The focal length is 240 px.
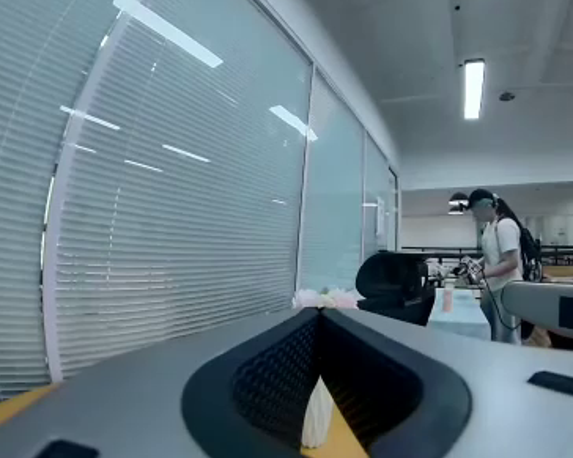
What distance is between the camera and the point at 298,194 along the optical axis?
134.3 cm

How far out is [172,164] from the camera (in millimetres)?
758

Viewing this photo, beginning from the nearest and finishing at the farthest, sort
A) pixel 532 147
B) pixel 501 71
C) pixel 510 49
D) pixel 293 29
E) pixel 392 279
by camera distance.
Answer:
1. pixel 392 279
2. pixel 293 29
3. pixel 510 49
4. pixel 501 71
5. pixel 532 147

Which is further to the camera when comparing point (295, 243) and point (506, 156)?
point (506, 156)

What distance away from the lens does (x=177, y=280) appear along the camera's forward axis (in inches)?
31.57

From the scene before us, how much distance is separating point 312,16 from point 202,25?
1170 millimetres

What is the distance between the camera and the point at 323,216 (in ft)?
5.189

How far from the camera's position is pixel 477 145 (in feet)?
10.533

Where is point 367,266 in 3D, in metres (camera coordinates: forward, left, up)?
(0.732, -0.255, -0.126)

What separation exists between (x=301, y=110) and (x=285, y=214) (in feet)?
2.123

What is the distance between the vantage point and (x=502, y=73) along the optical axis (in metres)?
2.118

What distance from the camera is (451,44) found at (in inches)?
75.86

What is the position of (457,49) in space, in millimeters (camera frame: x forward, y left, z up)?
(2027, -2158, 2293)

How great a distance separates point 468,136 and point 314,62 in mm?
3655

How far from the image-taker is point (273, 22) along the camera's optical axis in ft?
3.450

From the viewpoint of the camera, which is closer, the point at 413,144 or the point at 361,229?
the point at 361,229

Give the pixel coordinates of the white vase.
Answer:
[317, 414]

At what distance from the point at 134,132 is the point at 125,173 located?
12.8cm
